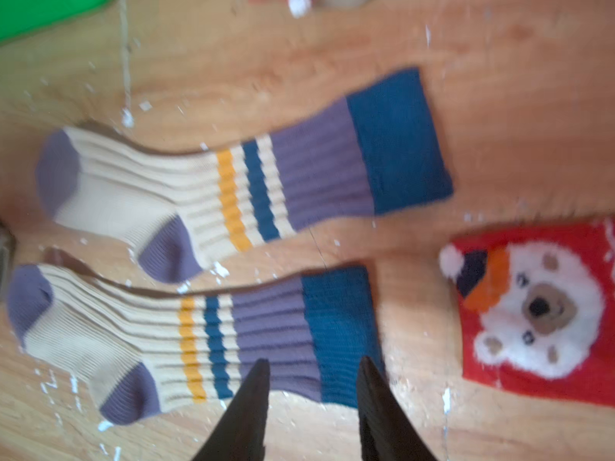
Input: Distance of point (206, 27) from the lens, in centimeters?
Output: 20.0
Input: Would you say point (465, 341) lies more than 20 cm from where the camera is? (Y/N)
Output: N
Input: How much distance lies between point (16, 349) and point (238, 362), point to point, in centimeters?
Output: 25.9
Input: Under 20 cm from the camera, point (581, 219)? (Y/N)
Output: Y
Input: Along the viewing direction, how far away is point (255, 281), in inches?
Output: 7.3
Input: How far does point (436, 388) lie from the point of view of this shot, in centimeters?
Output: 14.7
